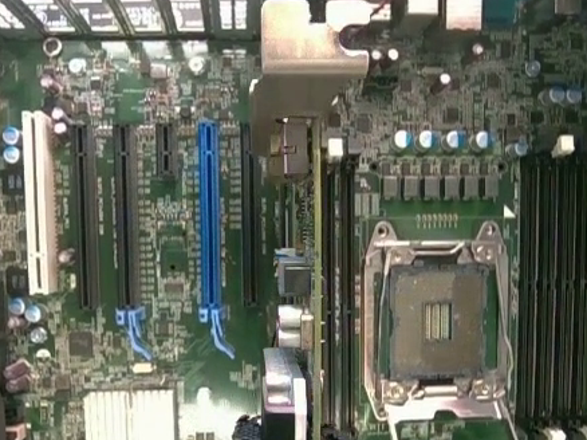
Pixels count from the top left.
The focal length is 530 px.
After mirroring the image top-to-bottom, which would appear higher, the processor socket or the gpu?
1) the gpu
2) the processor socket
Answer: 1
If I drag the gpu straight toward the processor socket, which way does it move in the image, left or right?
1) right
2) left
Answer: 1
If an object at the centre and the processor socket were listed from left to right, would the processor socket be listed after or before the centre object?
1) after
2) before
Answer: 1
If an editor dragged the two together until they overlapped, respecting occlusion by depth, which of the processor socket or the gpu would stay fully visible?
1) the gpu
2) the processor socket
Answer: 1
